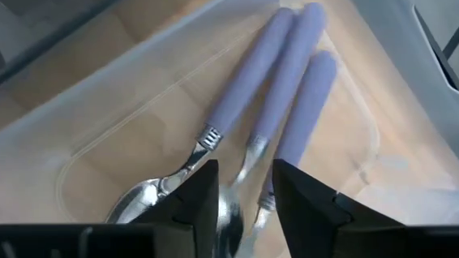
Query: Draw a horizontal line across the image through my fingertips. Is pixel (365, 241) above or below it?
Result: In the image, pixel (365, 241) is below the fingertips.
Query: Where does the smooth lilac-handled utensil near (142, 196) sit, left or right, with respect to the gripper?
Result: It's left for the smooth lilac-handled utensil near (142, 196).
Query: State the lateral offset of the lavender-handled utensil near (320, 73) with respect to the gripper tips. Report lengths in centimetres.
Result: Approximately 4.5 cm right.
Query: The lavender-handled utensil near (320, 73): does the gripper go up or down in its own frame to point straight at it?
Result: It's up.
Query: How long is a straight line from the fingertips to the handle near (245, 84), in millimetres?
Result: Roughly 49 mm.
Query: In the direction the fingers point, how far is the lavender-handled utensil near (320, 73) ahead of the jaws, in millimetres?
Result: Around 56 mm to go.
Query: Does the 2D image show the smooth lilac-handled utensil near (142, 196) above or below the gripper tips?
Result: In the 2D image, the smooth lilac-handled utensil near (142, 196) is below the gripper tips.
